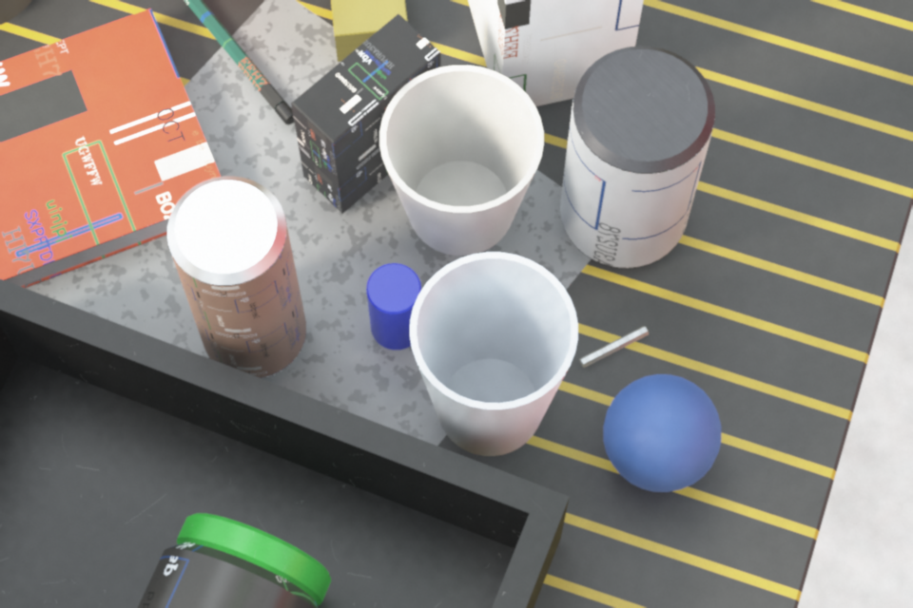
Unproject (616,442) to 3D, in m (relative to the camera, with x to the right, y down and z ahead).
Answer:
(0.076, 0.066, 0.918)

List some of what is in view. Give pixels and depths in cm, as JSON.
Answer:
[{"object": "cup", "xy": [493, 348], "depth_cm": 96.2}, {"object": "can", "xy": [239, 274], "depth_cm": 85.0}]

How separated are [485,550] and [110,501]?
18.5 centimetres

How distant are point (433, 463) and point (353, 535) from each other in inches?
3.28

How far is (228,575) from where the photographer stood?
0.853 meters

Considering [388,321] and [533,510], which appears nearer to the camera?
[533,510]

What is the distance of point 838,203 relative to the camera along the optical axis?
1.009 metres

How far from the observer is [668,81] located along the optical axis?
0.898 m

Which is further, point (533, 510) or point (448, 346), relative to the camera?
point (448, 346)

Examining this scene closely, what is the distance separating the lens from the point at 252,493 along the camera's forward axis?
0.949 meters

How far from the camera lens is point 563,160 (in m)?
1.018

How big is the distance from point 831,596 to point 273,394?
101.3cm

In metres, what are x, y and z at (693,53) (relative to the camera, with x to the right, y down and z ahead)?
(0.128, -0.135, 1.042)

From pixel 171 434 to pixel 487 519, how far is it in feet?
0.550

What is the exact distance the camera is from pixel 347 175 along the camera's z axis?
972 millimetres

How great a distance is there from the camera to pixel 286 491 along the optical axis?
0.949 metres

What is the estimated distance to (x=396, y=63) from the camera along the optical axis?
37.13 inches

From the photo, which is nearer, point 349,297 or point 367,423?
point 367,423
